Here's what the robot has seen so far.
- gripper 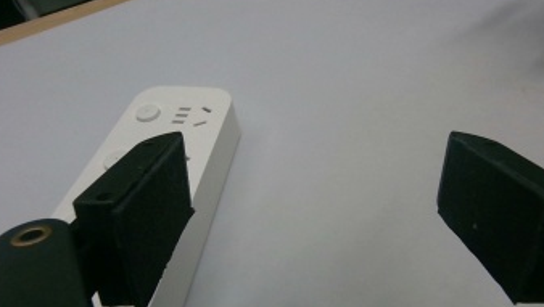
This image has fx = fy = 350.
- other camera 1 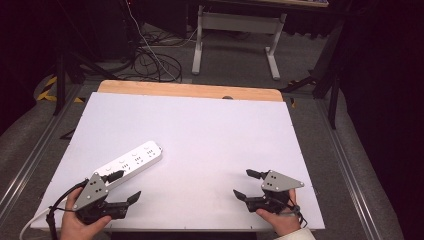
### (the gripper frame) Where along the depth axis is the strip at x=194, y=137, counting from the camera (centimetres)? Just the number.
20.7

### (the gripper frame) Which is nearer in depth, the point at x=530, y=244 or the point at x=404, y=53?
point at x=530, y=244

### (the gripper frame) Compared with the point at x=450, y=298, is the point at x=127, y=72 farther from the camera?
yes

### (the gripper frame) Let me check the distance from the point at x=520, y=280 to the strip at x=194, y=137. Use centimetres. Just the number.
17.1

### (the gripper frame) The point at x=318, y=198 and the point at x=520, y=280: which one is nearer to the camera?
point at x=520, y=280

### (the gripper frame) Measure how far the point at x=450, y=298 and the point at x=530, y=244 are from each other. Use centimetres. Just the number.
10.3

